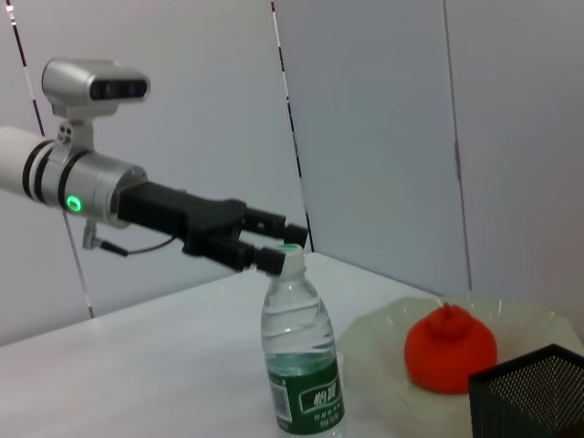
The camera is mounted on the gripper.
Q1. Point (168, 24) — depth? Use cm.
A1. Roughly 89.6 cm.

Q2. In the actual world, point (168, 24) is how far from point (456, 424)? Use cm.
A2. 73.1 cm or so.

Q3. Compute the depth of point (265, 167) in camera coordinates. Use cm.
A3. The depth is 100.5 cm.

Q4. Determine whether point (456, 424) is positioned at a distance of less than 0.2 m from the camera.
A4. No

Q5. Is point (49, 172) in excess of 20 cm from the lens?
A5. Yes

